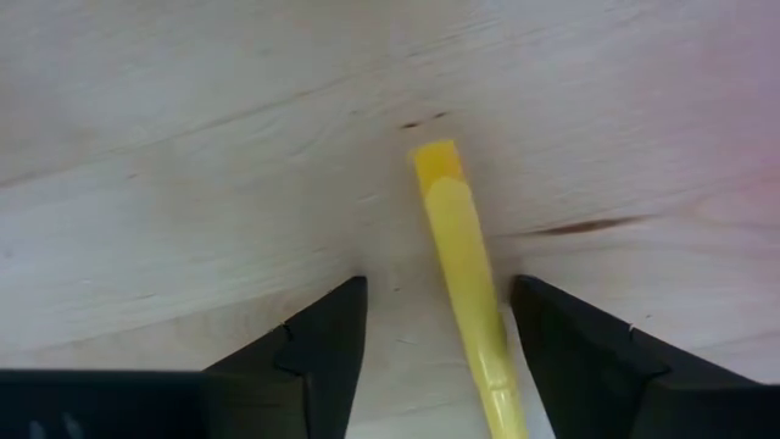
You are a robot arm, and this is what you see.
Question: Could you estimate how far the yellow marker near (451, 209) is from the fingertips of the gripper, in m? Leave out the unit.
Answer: 0.025

